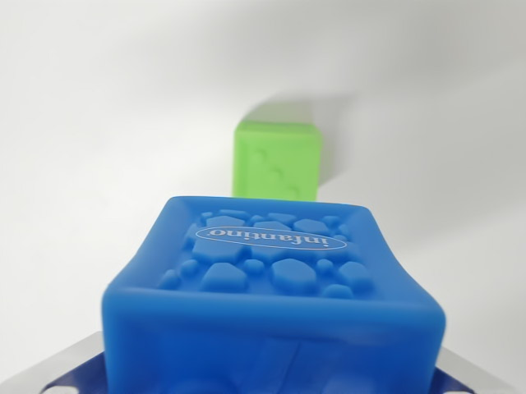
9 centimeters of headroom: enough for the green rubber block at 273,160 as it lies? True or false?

True

